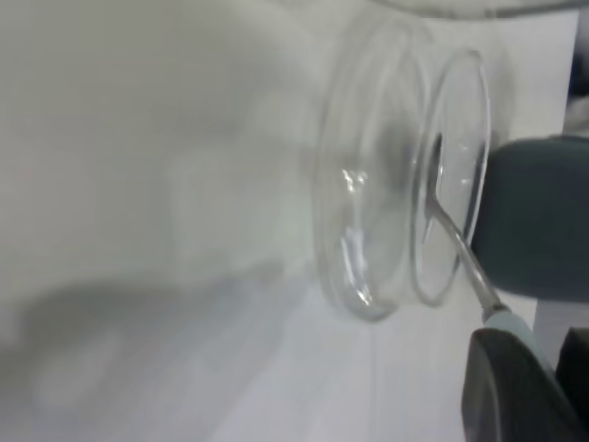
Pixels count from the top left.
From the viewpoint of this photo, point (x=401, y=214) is 23.6 cm away.
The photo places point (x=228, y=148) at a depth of 12.7 cm.
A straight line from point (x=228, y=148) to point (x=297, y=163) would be 3.1 cm long.
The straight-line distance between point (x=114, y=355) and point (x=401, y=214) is 15.0 cm.
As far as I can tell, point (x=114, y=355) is 10.7 cm from the camera.
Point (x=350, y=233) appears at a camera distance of 19.3 cm.
